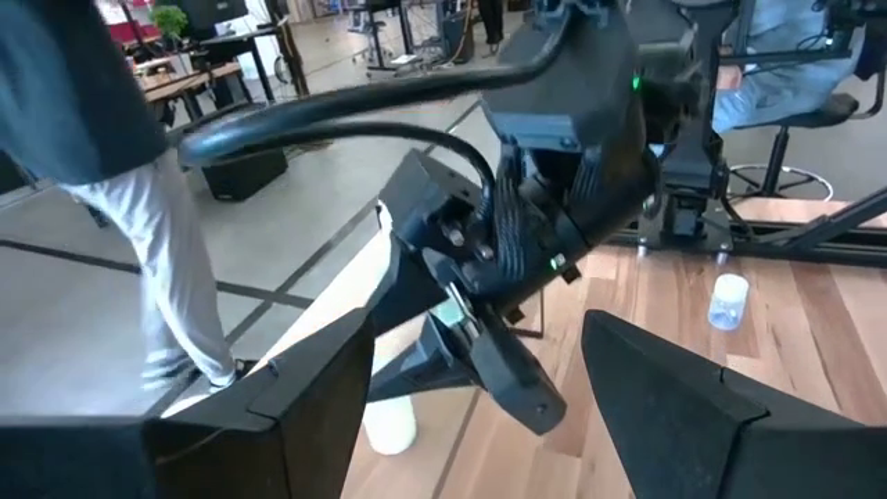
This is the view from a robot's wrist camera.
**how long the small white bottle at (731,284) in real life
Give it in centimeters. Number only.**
6.8

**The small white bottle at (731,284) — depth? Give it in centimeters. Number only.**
50.4

